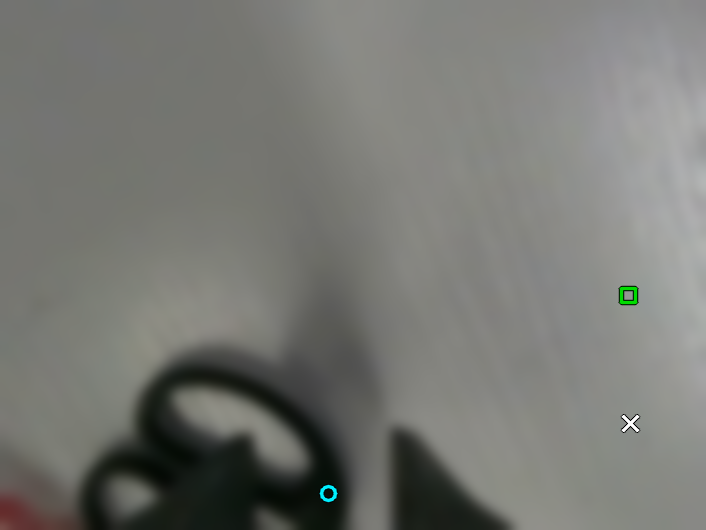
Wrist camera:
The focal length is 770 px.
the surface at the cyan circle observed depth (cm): 16.1
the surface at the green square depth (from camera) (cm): 14.8
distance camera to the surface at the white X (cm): 15.5
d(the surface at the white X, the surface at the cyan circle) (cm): 6.4
